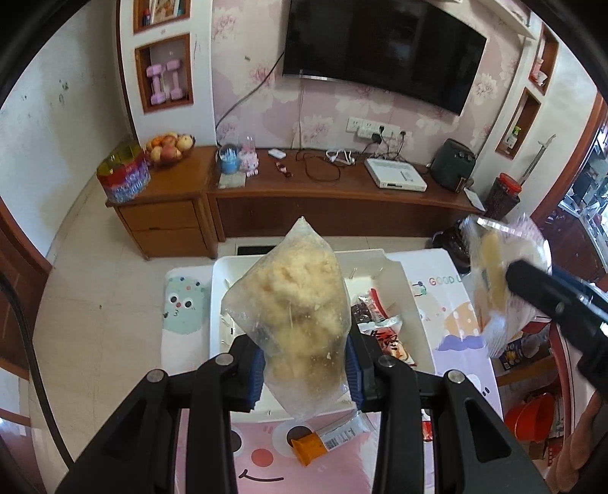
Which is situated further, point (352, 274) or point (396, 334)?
point (352, 274)

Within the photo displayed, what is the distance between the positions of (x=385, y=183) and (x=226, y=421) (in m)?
1.227

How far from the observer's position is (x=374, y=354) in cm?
8.1

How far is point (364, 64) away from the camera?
0.807 metres

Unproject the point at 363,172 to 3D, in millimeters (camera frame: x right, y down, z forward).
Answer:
(342, -474, 1207)

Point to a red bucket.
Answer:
[532,414]

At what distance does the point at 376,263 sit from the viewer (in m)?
0.422

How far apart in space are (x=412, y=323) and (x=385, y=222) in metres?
1.067

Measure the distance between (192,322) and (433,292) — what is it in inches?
19.39

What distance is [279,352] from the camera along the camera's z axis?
3.55 inches

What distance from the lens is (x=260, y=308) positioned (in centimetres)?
9.0

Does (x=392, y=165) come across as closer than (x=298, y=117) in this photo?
No

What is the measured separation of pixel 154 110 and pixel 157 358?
1201mm

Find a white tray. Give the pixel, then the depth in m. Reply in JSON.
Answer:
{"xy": [224, 277], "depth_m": 0.372}

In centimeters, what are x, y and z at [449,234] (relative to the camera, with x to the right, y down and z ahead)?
(91.2, -14.5, 124.0)

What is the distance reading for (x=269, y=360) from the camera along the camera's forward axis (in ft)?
0.301

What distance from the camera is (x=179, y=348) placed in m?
0.339

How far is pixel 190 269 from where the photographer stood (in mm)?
427

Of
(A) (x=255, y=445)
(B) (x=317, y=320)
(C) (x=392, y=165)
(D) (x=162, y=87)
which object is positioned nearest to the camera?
(B) (x=317, y=320)
